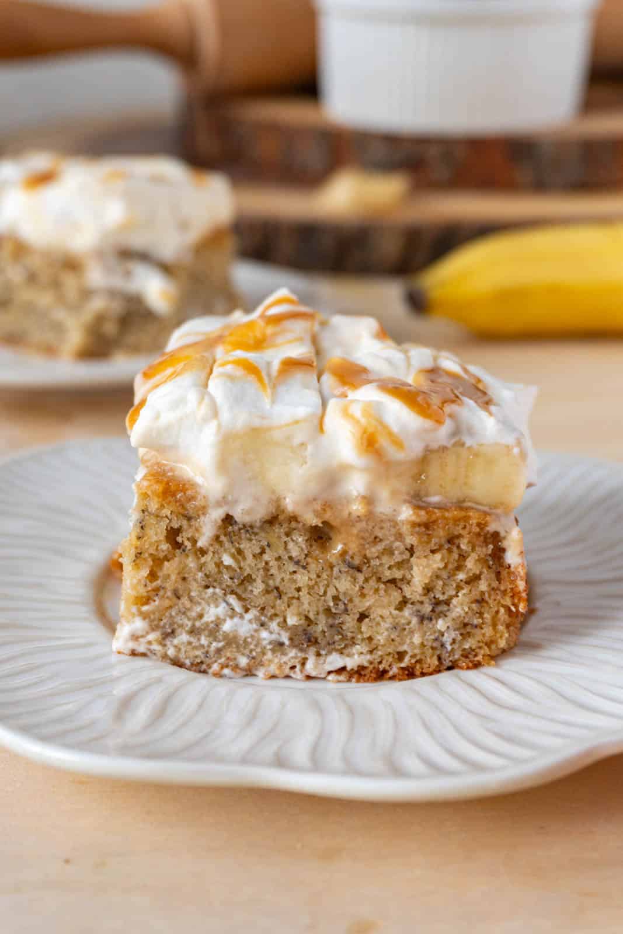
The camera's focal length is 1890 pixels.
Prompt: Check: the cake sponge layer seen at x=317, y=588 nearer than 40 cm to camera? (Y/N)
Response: Y.

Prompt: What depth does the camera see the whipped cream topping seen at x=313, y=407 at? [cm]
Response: It's roughly 32.1 cm from the lens.

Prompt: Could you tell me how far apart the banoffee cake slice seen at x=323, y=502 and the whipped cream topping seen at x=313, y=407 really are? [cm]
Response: They're about 1.6 cm apart.

